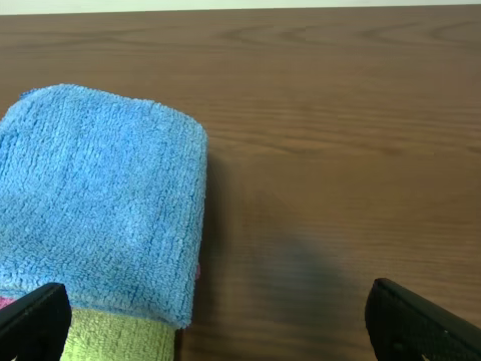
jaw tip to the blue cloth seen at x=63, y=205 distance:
10.4 cm
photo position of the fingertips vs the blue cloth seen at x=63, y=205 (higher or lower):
lower
